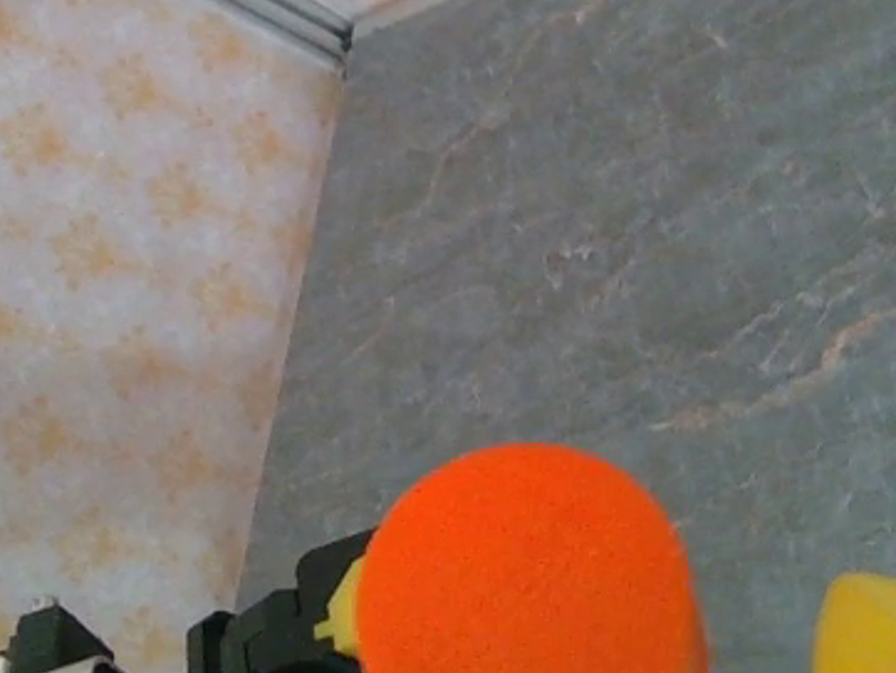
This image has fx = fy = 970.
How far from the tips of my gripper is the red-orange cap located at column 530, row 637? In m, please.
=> 0.049
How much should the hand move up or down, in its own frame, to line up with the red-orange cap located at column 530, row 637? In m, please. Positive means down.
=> 0.035
